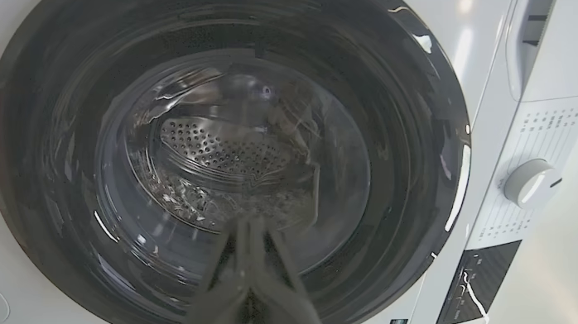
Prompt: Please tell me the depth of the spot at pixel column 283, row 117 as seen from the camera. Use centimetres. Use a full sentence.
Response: Relative to the camera, the spot at pixel column 283, row 117 sits at a depth of 42.0 centimetres.

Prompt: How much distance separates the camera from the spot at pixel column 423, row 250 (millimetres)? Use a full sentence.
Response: The spot at pixel column 423, row 250 appears at a camera distance of 439 millimetres.

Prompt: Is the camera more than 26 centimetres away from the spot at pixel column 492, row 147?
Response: Yes.

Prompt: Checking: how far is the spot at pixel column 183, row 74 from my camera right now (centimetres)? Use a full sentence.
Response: The spot at pixel column 183, row 74 is at a depth of 37.4 centimetres.

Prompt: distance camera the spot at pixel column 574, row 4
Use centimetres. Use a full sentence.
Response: Relative to the camera, the spot at pixel column 574, row 4 sits at a depth of 35.2 centimetres.

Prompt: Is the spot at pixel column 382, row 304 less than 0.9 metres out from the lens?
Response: Yes.

